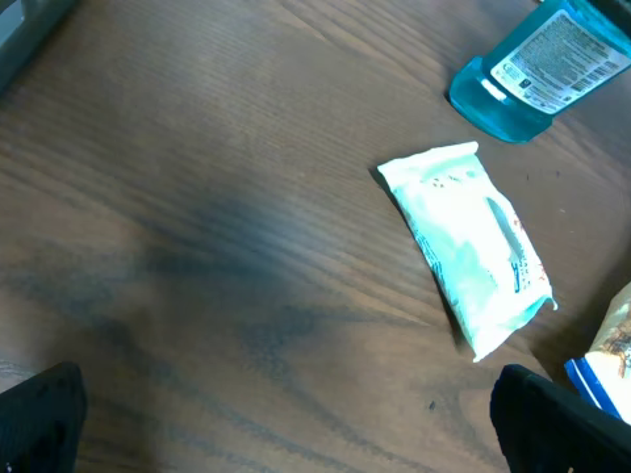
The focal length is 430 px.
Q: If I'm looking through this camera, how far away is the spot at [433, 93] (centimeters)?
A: approximately 32.4cm
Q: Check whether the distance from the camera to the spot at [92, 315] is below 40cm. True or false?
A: true
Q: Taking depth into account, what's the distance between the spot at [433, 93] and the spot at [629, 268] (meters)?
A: approximately 0.212m
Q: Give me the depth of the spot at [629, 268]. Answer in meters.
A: approximately 0.356m
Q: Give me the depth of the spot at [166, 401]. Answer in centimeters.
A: approximately 17.4cm
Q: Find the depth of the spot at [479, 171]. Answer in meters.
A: approximately 0.276m
